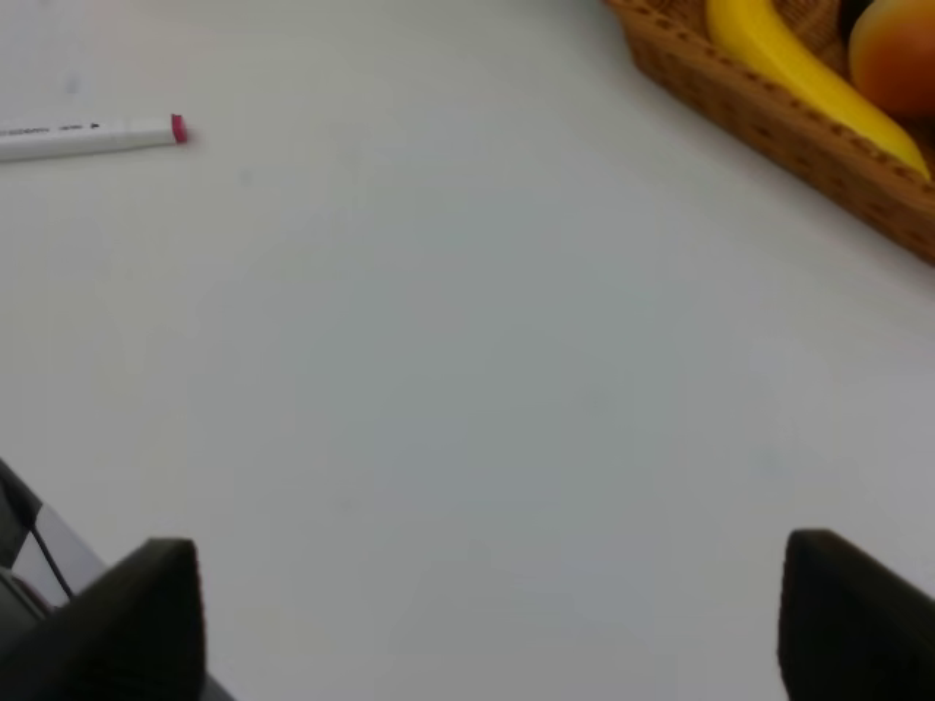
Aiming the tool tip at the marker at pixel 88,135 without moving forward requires twenty centimetres to the left and zero centimetres up.
